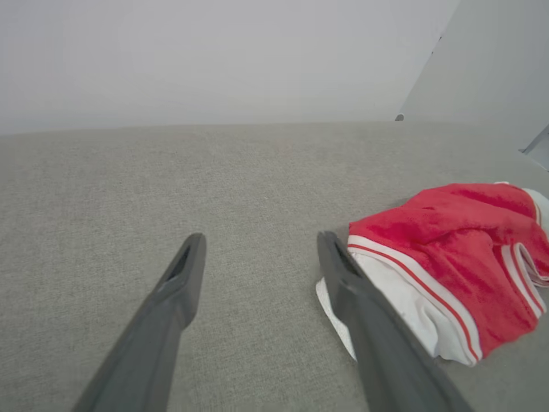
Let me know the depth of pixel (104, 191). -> About 29.3 centimeters from the camera.
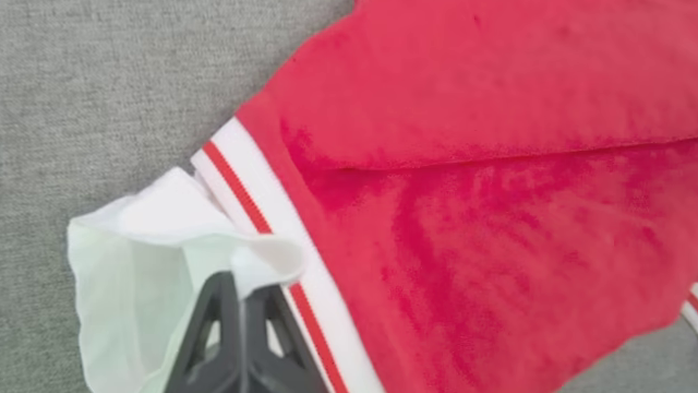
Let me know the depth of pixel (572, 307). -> About 17.0 centimeters from the camera.
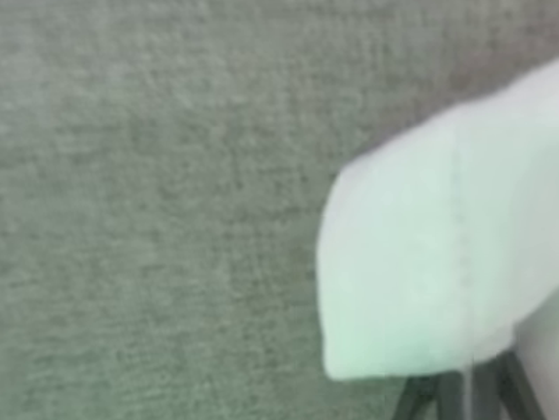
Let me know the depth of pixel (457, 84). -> About 8.2 centimeters from the camera.
